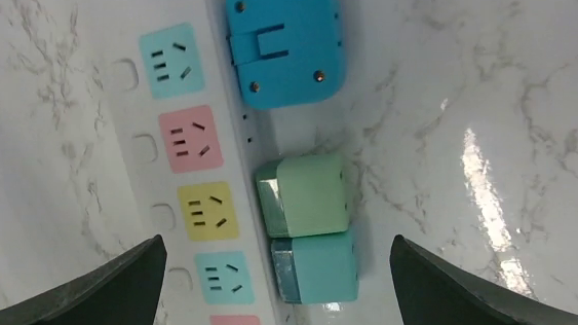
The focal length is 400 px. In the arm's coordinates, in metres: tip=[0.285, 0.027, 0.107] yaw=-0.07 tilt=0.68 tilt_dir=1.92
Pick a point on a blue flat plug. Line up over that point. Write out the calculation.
Blue flat plug: pixel (283, 36)
Going straight down, the gripper lands at: (318, 199)
Offset right in the image: about -0.018 m
Offset up in the image: about 0.081 m
Image right, in the arm's axes = (cos(yaw), sin(yaw)) = (cos(-0.07), sin(-0.07)) = (0.998, -0.070)
Image up, in the arm's axes = (-sin(yaw), cos(yaw)) = (0.070, 0.998)
Move = offset right * image right + offset up * image up = -0.018 * (0.998, -0.070) + 0.081 * (0.070, 0.998) = (-0.012, 0.082) m
New position = tip + move = (0.285, 0.027) + (-0.012, 0.082) = (0.273, 0.109) m
Length of the move = sqrt((-0.012)^2 + 0.082^2) = 0.083 m
Already lined up (within 0.02 m)? 0.083 >= 0.02, so no
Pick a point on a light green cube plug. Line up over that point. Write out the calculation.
Light green cube plug: pixel (304, 195)
Going straight down, the gripper lands at: (318, 199)
Offset right in the image: about -0.008 m
Offset up in the image: about 0.001 m
Image right, in the arm's axes = (cos(yaw), sin(yaw)) = (cos(-0.07), sin(-0.07)) = (0.998, -0.070)
Image up, in the arm's axes = (-sin(yaw), cos(yaw)) = (0.070, 0.998)
Move = offset right * image right + offset up * image up = -0.008 * (0.998, -0.070) + 0.001 * (0.070, 0.998) = (-0.008, 0.002) m
New position = tip + move = (0.285, 0.027) + (-0.008, 0.002) = (0.277, 0.029) m
Length of the move = sqrt((-0.008)^2 + 0.002^2) = 0.008 m
Already lined up (within 0.02 m)? 0.008 < 0.02, so yes
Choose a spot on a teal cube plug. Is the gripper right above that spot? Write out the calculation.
Teal cube plug: pixel (316, 267)
Going straight down, the gripper lands at: (318, 199)
Offset right in the image: about -0.001 m
Offset up in the image: about -0.040 m
Image right, in the arm's axes = (cos(yaw), sin(yaw)) = (cos(-0.07), sin(-0.07)) = (0.998, -0.070)
Image up, in the arm's axes = (-sin(yaw), cos(yaw)) = (0.070, 0.998)
Move = offset right * image right + offset up * image up = -0.001 * (0.998, -0.070) + (-0.040) * (0.070, 0.998) = (-0.004, -0.040) m
New position = tip + move = (0.285, 0.027) + (-0.004, -0.040) = (0.281, -0.013) m
Length of the move = sqrt((-0.004)^2 + (-0.040)^2) = 0.040 m
Lined up (within 0.02 m)? 0.040 >= 0.02, so no
